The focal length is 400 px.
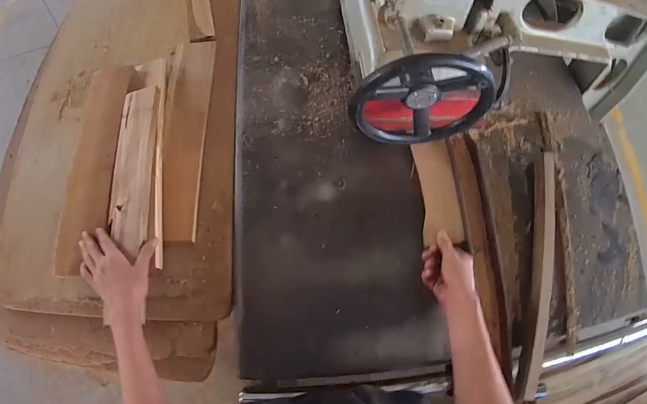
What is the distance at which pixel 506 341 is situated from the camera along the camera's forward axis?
0.595 meters

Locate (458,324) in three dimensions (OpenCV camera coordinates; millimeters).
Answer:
(195, 175, 529)

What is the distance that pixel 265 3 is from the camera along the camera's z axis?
882 mm

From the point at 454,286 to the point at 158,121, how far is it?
612 millimetres

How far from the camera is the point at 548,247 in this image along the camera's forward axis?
2.088ft

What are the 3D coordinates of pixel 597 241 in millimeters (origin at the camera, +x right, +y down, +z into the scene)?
(582, 85, 691)

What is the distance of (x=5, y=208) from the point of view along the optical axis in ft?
2.190

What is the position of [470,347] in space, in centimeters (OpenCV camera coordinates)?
(21.0, 20.4, 50.9)

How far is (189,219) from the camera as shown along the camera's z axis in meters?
0.680

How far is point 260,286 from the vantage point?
0.643 metres

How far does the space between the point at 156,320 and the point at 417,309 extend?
44.9 cm

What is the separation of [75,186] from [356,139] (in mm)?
553

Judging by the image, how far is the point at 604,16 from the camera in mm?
613

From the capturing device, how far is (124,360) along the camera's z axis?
0.457 meters

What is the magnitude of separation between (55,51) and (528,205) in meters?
1.206

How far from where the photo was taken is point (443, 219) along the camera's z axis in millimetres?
671
